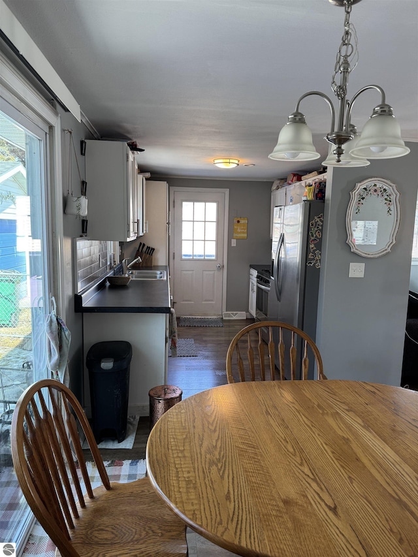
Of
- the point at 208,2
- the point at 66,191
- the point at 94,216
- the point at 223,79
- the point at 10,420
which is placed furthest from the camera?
the point at 94,216

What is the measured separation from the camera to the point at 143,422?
9.12ft

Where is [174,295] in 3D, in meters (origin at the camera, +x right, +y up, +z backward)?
(-0.56, -0.27, -5.95)

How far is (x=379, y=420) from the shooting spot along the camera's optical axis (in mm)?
1284

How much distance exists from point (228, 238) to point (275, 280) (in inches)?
86.1

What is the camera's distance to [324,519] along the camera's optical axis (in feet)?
2.68

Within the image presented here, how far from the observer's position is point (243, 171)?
198 inches

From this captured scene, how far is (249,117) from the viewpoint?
262cm

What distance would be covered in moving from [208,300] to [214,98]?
4031 mm

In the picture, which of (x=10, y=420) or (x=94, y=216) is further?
(x=94, y=216)

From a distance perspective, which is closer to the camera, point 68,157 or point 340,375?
point 68,157

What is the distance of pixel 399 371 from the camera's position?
3309 mm

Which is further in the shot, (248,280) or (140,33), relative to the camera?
(248,280)

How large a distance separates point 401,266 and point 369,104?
1470mm

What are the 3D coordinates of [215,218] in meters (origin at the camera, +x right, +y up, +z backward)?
(0.10, 0.95, -5.87)

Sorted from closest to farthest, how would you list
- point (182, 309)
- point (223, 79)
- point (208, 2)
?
point (208, 2) < point (223, 79) < point (182, 309)

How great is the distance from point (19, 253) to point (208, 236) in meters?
4.35

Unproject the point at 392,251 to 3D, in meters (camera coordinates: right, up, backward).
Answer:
(1.56, 0.23, -3.16)

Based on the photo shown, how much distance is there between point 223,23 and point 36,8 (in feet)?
2.22

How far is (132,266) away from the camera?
5285 mm

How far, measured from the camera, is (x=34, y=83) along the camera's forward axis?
66.1 inches

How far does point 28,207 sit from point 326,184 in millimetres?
2406

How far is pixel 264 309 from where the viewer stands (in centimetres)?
504
